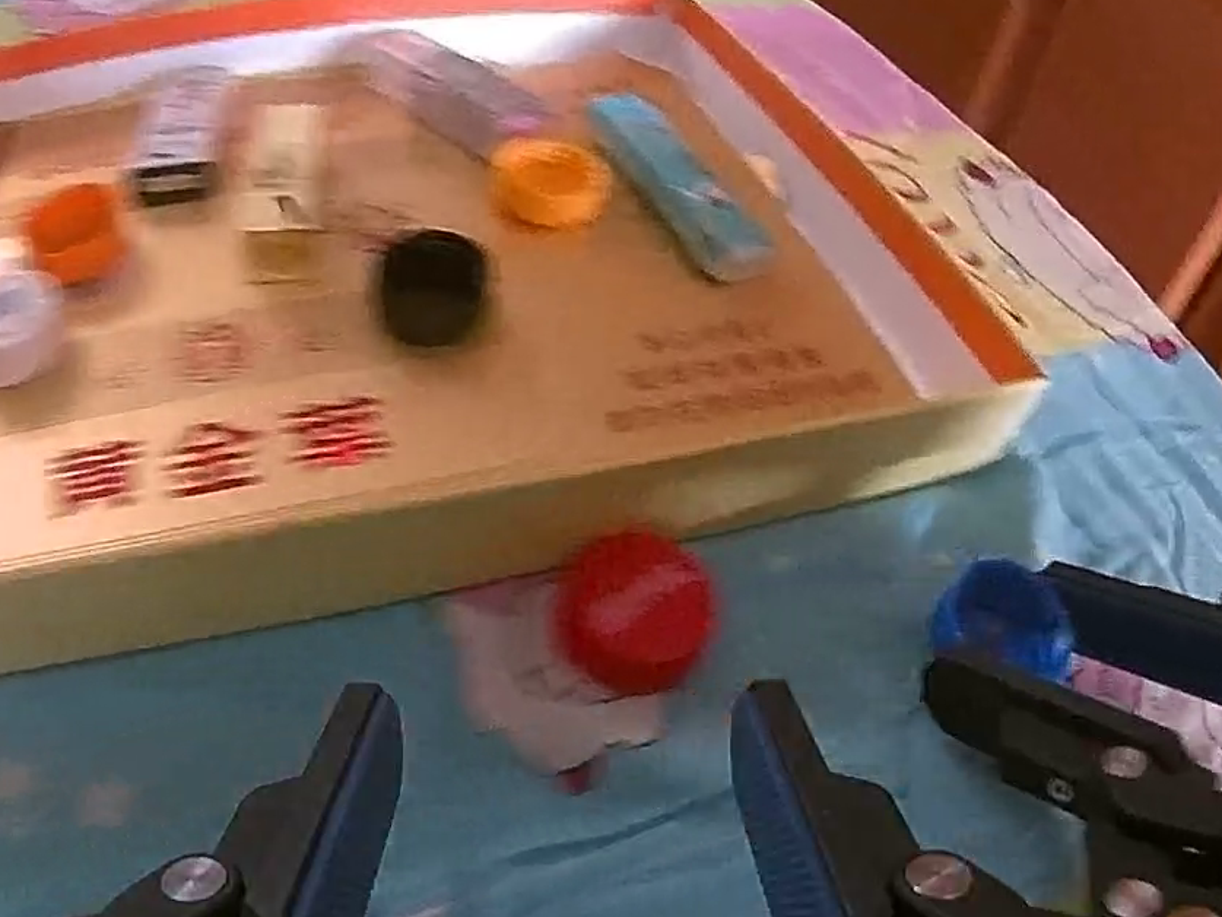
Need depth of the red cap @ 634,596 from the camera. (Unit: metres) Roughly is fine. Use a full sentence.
The distance between the lens and the red cap @ 634,596 is 0.16 m.
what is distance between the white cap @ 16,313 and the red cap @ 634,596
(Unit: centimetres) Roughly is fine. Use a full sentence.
In the real scene, the white cap @ 16,313 and the red cap @ 634,596 are separated by 16 cm, point to point.
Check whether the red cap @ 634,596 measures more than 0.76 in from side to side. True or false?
true
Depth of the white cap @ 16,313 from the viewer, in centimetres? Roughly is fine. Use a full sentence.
The distance from the camera to the white cap @ 16,313 is 18 cm.
